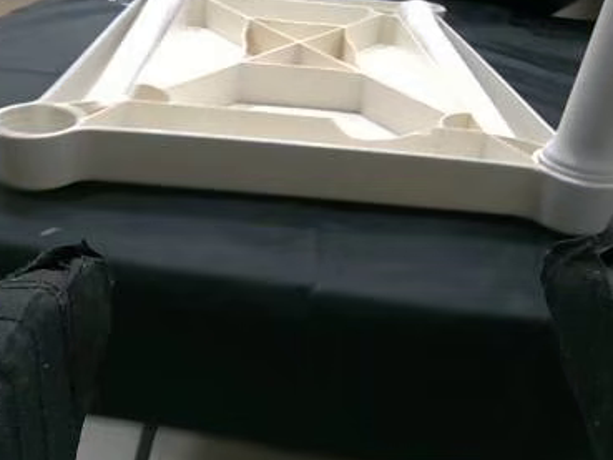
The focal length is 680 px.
| deeper object, the spot at pixel x=386, y=4 vs the spot at pixel x=452, y=141 | spot at pixel x=386, y=4 |
| more remote of the spot at pixel x=598, y=39 and the spot at pixel x=35, y=48 | spot at pixel x=35, y=48 |
| the spot at pixel x=37, y=225 distance from viewpoint (mm) | 344 |
